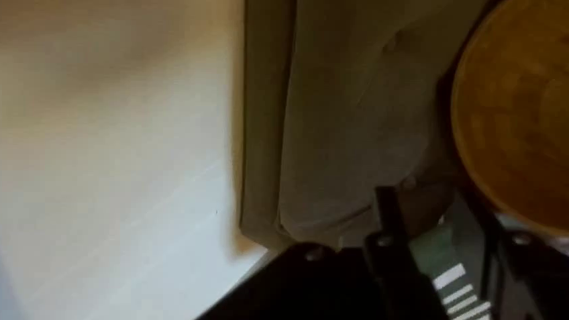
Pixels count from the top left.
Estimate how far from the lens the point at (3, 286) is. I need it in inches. 17.2 in
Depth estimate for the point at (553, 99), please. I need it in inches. 21.1 in
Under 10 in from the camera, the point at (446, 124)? no
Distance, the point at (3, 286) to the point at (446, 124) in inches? 18.2 in
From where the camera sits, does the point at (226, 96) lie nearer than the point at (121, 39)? no
